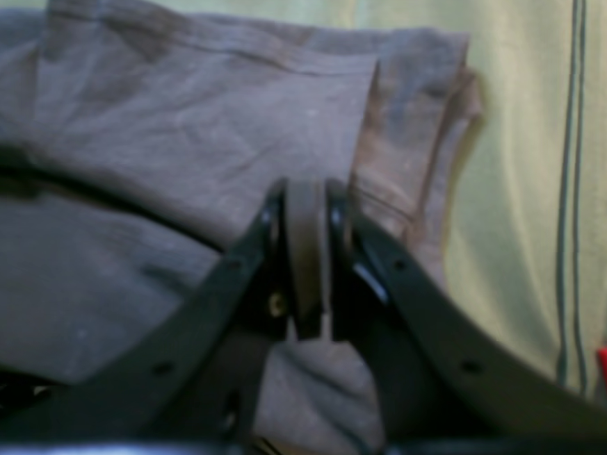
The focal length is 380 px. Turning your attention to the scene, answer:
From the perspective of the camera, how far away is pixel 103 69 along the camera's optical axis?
0.716 ft

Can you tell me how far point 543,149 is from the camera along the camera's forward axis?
0.654ft

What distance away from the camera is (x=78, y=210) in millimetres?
203

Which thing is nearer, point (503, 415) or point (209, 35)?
point (503, 415)

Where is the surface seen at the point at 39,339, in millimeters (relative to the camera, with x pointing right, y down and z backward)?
(-126, 54, -186)

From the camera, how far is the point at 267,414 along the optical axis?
16.6cm

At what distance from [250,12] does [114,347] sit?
0.674ft

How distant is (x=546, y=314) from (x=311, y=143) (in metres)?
0.141

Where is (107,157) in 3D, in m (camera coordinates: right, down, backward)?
(-0.100, -0.036, -0.199)

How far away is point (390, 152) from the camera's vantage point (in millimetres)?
196

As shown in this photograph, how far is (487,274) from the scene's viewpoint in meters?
0.183

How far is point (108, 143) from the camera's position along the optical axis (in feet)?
0.665

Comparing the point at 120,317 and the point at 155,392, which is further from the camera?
the point at 120,317

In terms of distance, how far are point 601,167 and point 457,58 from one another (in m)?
0.096

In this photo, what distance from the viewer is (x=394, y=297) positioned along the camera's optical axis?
0.235 feet

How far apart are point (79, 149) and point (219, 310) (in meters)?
0.176

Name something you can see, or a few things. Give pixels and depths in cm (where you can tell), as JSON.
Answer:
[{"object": "shirt", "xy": [151, 158], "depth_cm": 19.8}, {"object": "thin cable", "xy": [564, 195]}]

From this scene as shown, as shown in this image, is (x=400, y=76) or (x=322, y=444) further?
(x=400, y=76)
